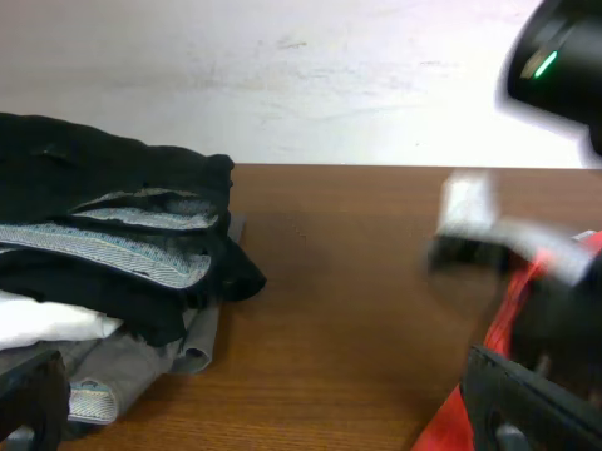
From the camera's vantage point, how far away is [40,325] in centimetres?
24.5

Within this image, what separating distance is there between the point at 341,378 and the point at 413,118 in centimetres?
42.2

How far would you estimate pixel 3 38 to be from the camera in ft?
1.833

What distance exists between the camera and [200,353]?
0.296 metres

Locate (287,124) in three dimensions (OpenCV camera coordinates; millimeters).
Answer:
(-21, -151, 609)

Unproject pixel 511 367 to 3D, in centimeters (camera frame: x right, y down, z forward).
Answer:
(4.1, 2.8, 8.3)

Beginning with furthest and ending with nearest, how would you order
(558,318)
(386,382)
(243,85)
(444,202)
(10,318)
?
(243,85)
(444,202)
(386,382)
(10,318)
(558,318)

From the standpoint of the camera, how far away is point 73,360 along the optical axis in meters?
0.251

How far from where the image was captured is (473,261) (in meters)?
0.224

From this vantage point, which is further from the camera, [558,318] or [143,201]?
[143,201]

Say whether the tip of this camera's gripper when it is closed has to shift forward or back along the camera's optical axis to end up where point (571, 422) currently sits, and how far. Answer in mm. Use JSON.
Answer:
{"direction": "back", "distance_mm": 29}

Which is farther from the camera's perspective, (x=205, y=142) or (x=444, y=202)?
(x=205, y=142)

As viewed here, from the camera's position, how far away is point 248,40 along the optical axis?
1.807 ft

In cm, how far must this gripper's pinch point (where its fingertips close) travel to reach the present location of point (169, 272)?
17.0

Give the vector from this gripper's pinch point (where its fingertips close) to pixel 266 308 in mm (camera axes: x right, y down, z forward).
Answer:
(-22, 39, 262)

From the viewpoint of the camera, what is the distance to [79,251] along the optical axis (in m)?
0.236

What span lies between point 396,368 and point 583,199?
393 mm

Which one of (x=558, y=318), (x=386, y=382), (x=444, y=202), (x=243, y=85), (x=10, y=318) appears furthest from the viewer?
(x=243, y=85)

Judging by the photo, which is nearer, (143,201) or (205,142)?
(143,201)

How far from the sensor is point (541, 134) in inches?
23.65

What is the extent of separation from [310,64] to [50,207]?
1.377 ft

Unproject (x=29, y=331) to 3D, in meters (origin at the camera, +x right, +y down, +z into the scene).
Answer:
(-0.173, 0.068, 0.245)

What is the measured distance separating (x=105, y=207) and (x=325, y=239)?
0.834 ft

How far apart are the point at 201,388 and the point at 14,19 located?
0.594 m

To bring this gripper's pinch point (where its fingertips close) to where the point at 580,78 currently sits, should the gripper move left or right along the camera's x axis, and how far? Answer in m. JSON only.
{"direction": "right", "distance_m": 0.118}

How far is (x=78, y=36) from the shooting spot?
1.820 ft

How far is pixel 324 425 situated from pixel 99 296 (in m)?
0.165
